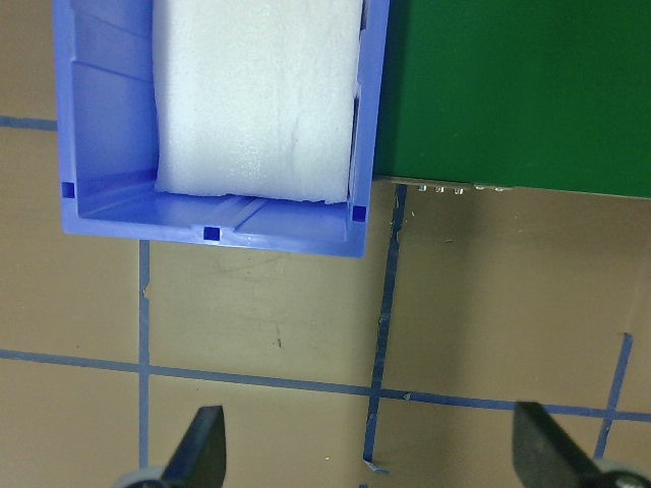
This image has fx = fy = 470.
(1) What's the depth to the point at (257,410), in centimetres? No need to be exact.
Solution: Approximately 49 centimetres.
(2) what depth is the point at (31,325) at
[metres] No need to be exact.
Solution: Approximately 0.48 metres.
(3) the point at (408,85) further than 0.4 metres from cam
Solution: No.
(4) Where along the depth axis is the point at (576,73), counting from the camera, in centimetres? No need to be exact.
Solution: Approximately 34 centimetres.
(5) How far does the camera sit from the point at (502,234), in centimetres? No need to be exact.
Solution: Approximately 44 centimetres.
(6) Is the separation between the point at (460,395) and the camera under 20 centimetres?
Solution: No.
